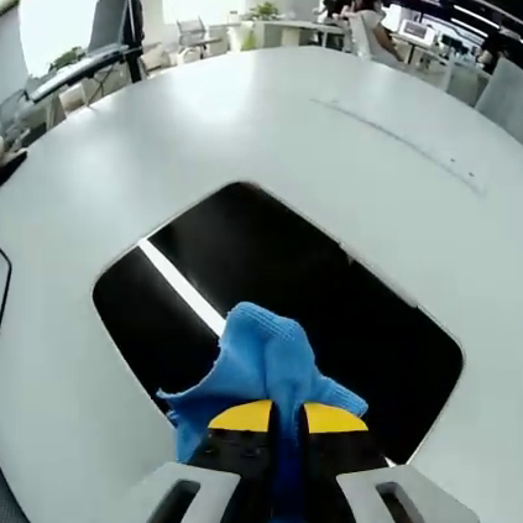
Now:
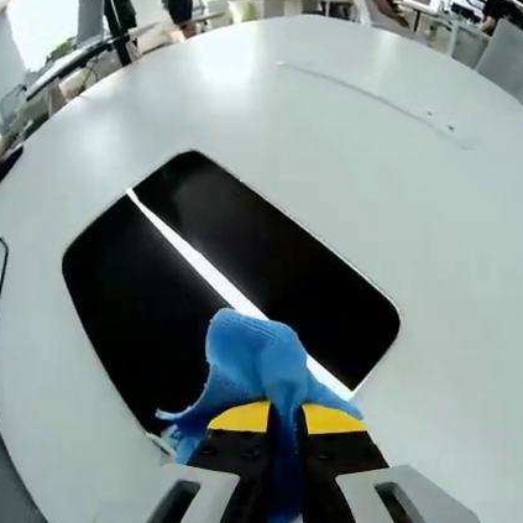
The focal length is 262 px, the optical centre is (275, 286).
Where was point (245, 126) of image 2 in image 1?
[274, 156]
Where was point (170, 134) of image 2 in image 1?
[192, 156]
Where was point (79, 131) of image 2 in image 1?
[81, 144]
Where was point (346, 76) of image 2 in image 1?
[357, 111]
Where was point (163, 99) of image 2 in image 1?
[177, 119]
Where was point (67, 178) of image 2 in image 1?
[71, 194]
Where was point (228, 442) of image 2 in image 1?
on the gripper
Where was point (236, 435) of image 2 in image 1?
on the gripper
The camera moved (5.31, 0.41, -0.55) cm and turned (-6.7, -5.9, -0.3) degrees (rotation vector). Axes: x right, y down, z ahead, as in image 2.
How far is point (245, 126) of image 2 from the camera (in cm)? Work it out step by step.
Match in image 1: (274, 156)
Lens distortion: too large to triangulate
Estimated depth ~ 22.6 cm
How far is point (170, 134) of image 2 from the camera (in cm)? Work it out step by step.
Match in image 1: (192, 156)
Lens distortion: too large to triangulate
Estimated depth ~ 23.2 cm
